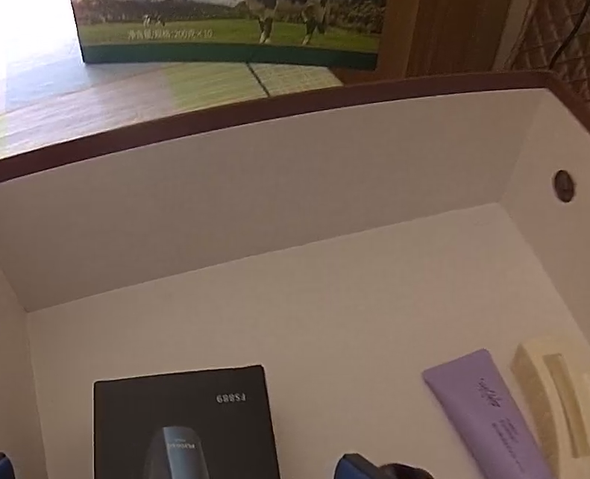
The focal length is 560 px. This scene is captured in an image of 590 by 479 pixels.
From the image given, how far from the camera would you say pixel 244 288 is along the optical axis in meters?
0.307

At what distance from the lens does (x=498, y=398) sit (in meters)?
0.263

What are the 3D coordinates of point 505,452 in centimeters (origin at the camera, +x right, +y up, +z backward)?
(10.5, -9.5, -23.9)

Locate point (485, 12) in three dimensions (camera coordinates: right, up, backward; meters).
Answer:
(0.290, 0.336, -0.740)

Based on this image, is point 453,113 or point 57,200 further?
point 453,113

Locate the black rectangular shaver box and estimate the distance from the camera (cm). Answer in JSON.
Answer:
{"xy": [189, 477], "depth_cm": 19.6}

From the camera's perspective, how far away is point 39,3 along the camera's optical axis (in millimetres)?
1304

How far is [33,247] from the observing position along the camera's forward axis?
0.815 feet

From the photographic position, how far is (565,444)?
0.238 m

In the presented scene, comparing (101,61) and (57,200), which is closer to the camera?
(57,200)

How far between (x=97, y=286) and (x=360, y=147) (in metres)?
0.159

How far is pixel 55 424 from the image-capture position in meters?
0.243

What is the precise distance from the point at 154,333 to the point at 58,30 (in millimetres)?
375

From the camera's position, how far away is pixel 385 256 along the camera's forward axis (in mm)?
332

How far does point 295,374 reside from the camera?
0.906 feet

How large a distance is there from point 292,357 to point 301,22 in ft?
0.918

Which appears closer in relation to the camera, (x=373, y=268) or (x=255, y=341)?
(x=255, y=341)

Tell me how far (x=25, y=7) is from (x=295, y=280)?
1.374m
